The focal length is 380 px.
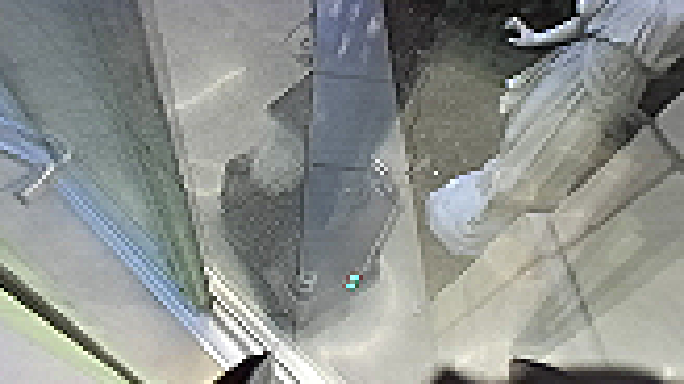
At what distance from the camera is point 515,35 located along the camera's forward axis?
17.4 cm

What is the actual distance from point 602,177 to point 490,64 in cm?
9.3

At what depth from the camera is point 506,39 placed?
7.03 inches

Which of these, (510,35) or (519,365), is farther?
(510,35)

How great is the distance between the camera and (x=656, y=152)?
0.191m

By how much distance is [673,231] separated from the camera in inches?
8.64

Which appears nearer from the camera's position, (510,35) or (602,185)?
(510,35)

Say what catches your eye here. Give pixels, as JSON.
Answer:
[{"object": "metal floor track", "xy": [235, 323]}, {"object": "handle", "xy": [43, 177]}]

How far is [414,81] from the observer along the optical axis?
234mm

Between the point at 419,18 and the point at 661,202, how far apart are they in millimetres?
170

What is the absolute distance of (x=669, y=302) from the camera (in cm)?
24.2

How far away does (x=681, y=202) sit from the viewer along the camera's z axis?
0.206 m

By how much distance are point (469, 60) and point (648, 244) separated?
0.536 feet

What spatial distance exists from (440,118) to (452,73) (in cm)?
3.5

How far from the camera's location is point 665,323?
9.82 inches

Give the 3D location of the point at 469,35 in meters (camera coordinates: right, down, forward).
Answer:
(0.065, -0.080, 0.191)

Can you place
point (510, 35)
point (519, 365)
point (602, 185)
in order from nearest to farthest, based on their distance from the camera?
point (519, 365) → point (510, 35) → point (602, 185)

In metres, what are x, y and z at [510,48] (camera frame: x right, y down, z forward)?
(0.081, -0.069, 0.180)
